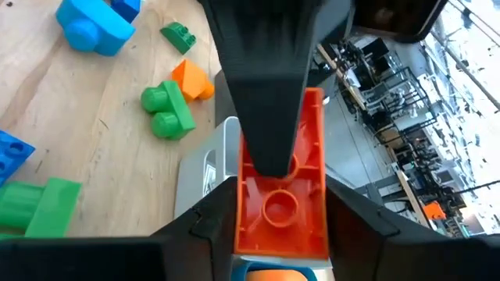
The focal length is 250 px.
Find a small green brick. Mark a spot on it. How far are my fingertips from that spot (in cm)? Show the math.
Where the fingertips would meet: pixel (275, 185), depth ≈ 10.9 cm
Small green brick: pixel (174, 31), depth ≈ 36.9 cm
Forward = object depth - fingertip depth = 36.9 - 10.9 = 26.0 cm
Right of the fingertips ≈ -12.3 cm
Down from the fingertips ≈ -18.1 cm
Distance = √(forward² + right² + down²) = √(26.0² + (-12.3)² + (-18.1)²) = 34.0 cm
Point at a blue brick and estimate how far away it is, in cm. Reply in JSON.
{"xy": [16, 151], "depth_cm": 16.3}
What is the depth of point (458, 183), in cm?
392.4
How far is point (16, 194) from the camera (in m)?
0.150
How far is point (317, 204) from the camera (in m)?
0.089
